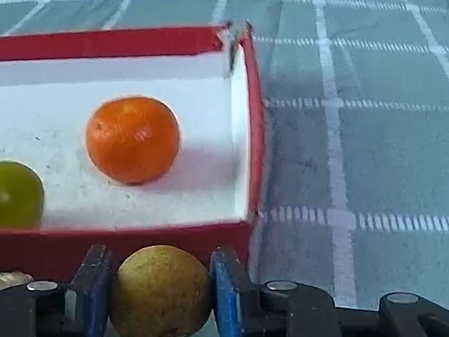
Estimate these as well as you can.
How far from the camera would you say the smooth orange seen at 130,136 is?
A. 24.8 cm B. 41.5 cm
A

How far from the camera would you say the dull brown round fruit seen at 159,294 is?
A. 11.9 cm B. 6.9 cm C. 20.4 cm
A

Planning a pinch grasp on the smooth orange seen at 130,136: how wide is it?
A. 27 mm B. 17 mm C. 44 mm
C

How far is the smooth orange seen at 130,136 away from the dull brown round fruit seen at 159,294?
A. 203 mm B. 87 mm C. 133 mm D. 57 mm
C

